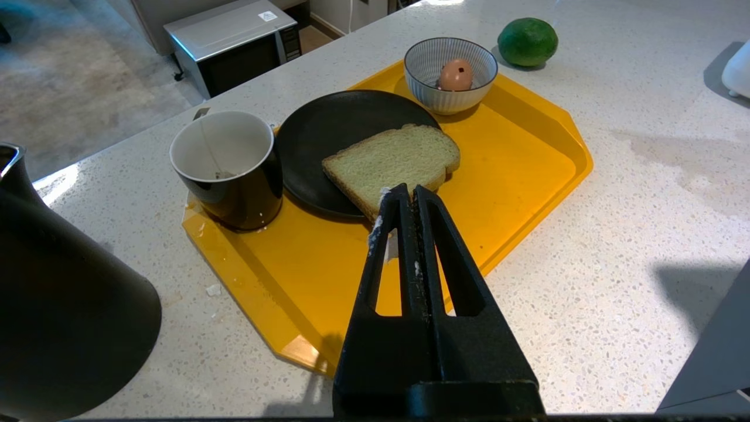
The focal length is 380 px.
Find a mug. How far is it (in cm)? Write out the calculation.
Location: (222, 151)
Opposite edges: (188, 124), (280, 207)
Apparent size = √((280 − 188)² + (207 − 124)²) = 124 px
True size ≈ 11.3 cm
Depth = focal length × true size ÷ apparent size = 380 × 11.3 ÷ 124 = 34.6 cm
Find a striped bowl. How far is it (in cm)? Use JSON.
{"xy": [433, 51], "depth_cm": 50.6}
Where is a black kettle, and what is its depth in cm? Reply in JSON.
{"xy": [79, 302], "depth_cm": 25.4}
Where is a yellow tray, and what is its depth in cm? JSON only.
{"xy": [287, 267], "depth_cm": 37.7}
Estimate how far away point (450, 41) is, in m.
0.505
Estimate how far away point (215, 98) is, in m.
0.525
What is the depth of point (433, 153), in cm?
42.1
